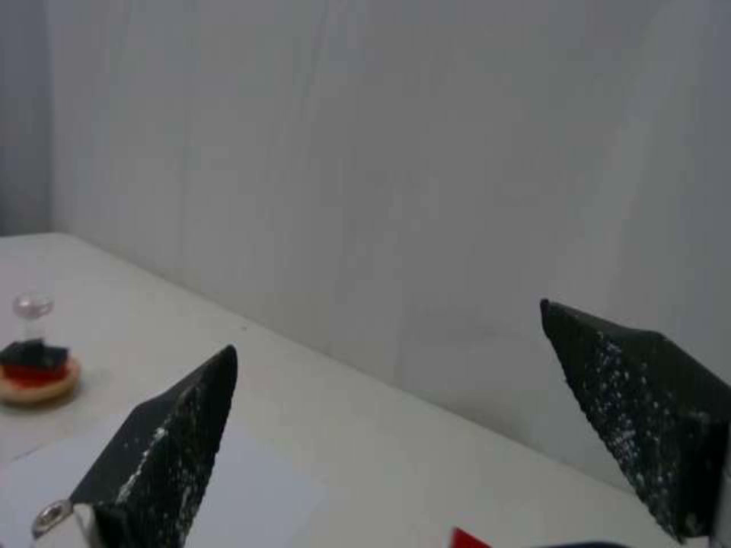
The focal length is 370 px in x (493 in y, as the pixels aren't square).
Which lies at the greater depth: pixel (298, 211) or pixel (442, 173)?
pixel (298, 211)
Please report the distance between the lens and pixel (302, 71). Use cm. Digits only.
50.2
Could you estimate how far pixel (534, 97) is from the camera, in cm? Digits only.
41.7
